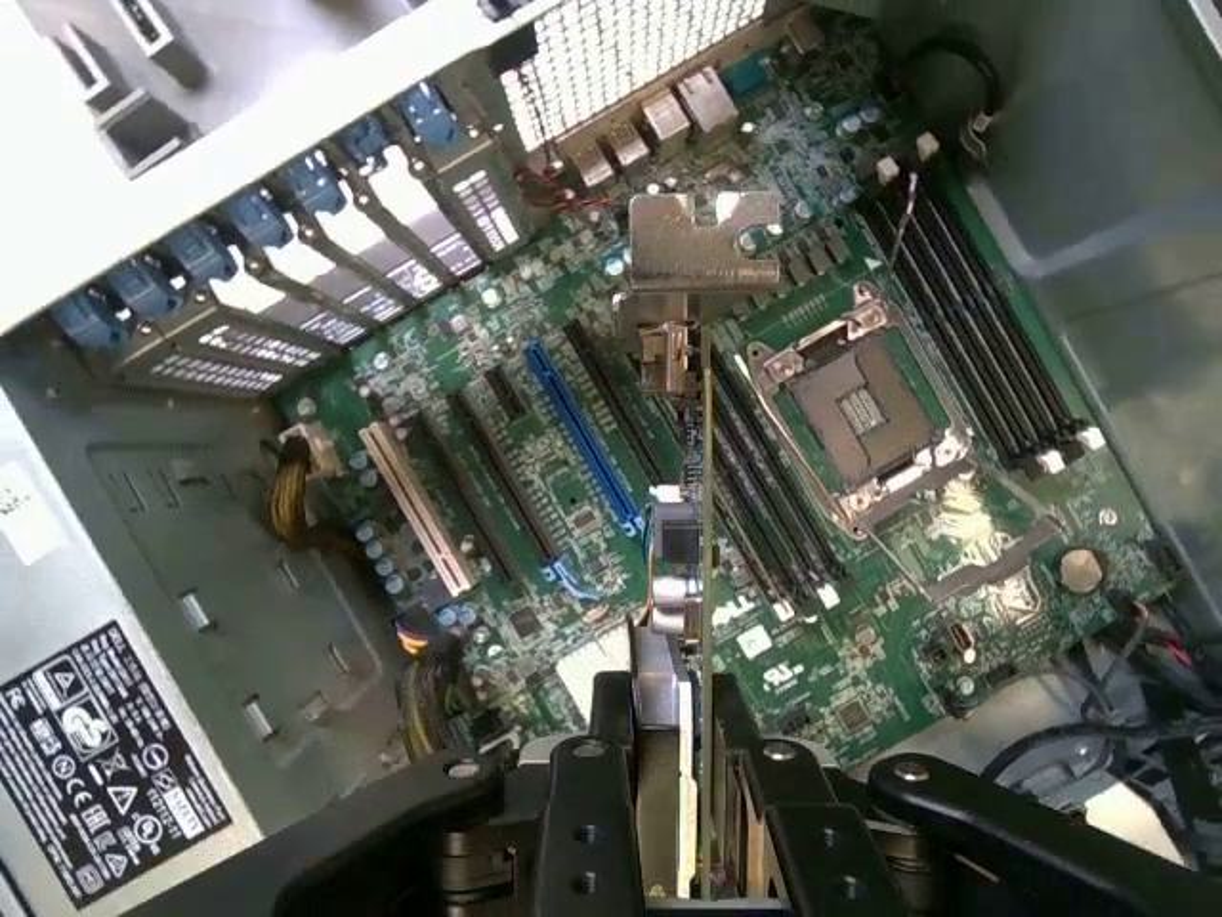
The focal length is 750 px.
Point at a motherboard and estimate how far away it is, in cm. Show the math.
Location: (930, 520)
Endpoints: (440, 624), (1020, 287)
Span in pixels = sqrt((1020 - 440)^2 + (624 - 287)^2) = 671 px
Actual span ≈ 30.4 cm
Depth = focal length * actual span / span in pixels = 750 * 30.4 / 671 = 34.0 cm
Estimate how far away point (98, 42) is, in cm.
35.5
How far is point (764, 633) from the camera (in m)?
0.346
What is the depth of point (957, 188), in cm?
33.8
